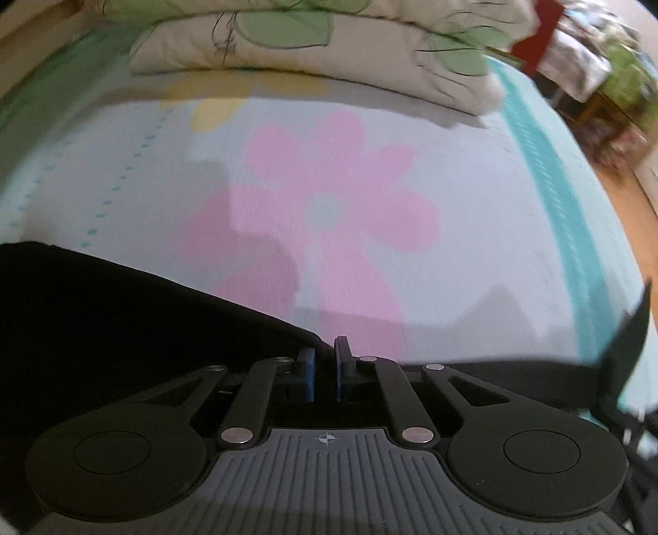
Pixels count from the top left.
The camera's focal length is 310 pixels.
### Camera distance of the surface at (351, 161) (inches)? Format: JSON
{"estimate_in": 12.1}

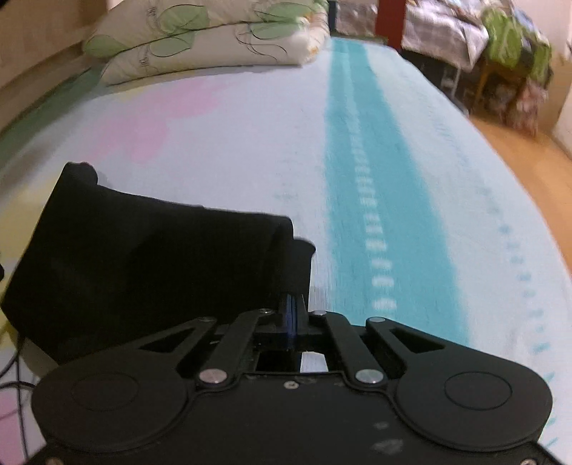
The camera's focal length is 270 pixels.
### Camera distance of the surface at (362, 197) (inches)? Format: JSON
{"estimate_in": 10.0}

